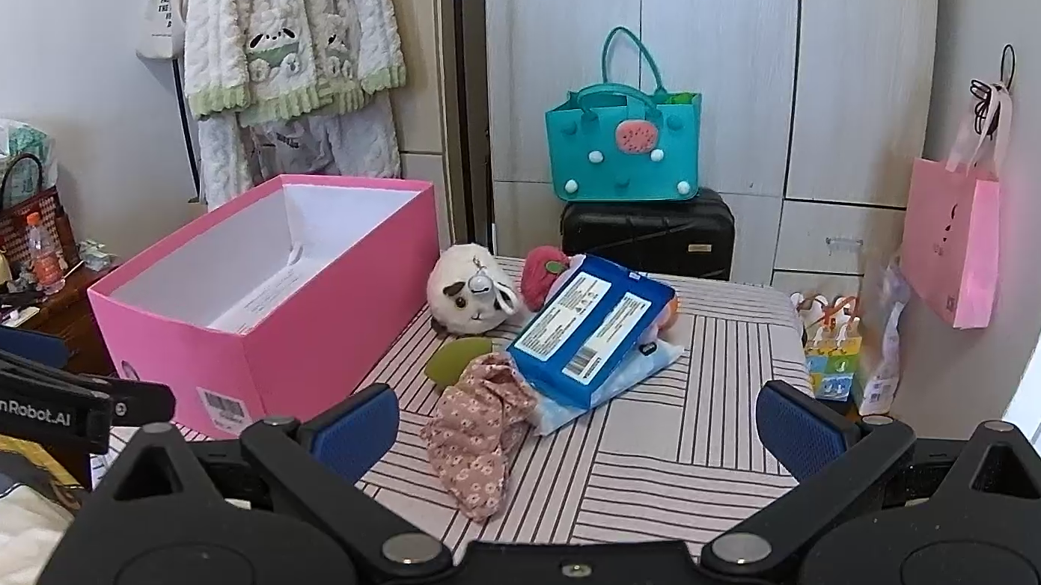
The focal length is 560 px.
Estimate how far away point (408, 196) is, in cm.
51.2
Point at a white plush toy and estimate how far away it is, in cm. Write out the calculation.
Position in the image: (471, 295)
Endpoints: (432, 314), (500, 269)
Size in pixels = sqrt((500 - 432)^2 + (314 - 269)^2) = 82 px
True size: about 6.7 cm
Distance from the camera = focal length * true size / size in pixels = 560 * 6.7 / 82 = 45.8 cm
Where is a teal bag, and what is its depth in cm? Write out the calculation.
Position in the image: (620, 143)
Endpoints: (545, 113), (700, 113)
Size in pixels = 700 - 545 = 155 px
True size: about 28.6 cm
Distance from the camera = focal length * true size / size in pixels = 560 * 28.6 / 155 = 103.3 cm
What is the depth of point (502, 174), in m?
1.278
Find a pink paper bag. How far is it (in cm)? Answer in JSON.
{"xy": [953, 211], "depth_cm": 82.1}
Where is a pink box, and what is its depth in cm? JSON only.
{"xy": [301, 241], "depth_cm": 56.8}
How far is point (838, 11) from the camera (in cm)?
99.8
